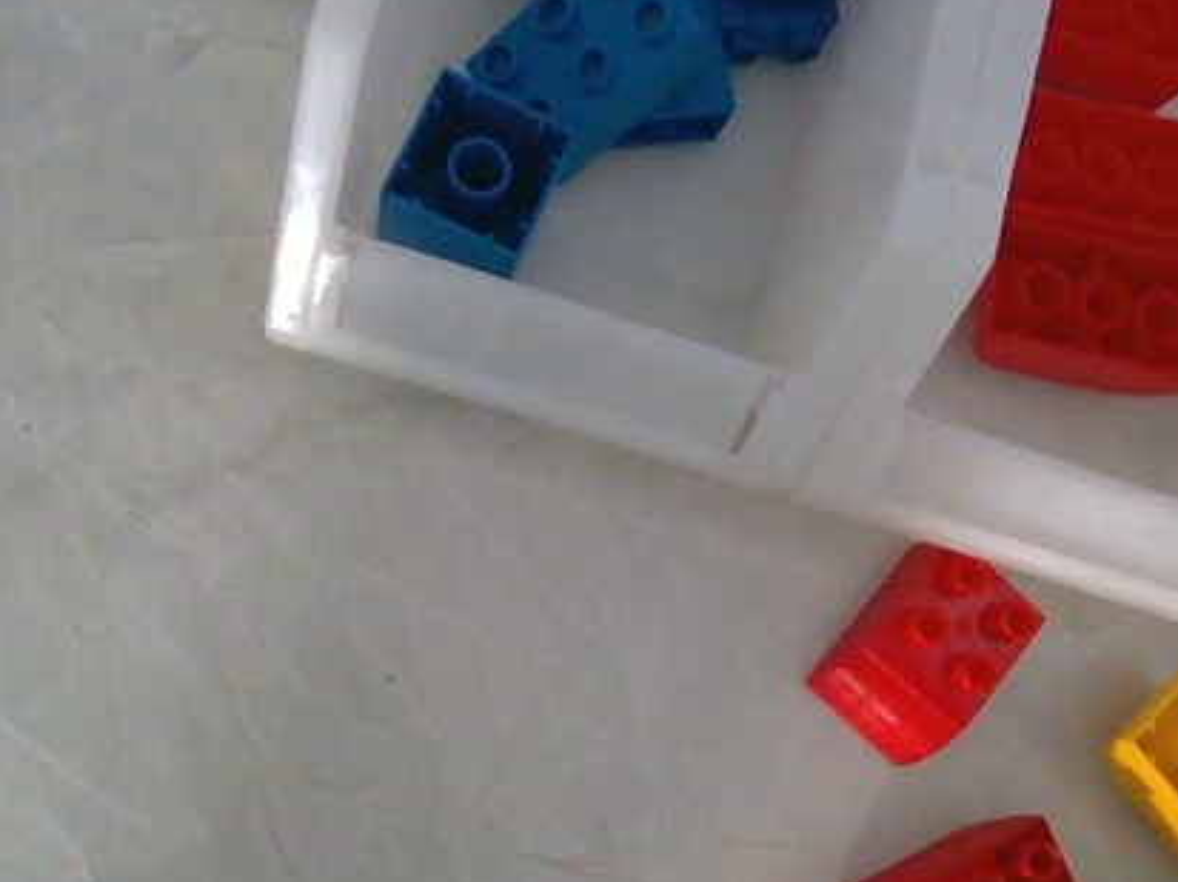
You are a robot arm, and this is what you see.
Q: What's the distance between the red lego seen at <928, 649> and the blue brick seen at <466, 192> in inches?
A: 5.7 inches
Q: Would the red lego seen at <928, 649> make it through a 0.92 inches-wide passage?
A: No
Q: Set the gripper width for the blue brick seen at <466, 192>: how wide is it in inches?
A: 1.2 inches
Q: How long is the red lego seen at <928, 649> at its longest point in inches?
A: 2.0 inches
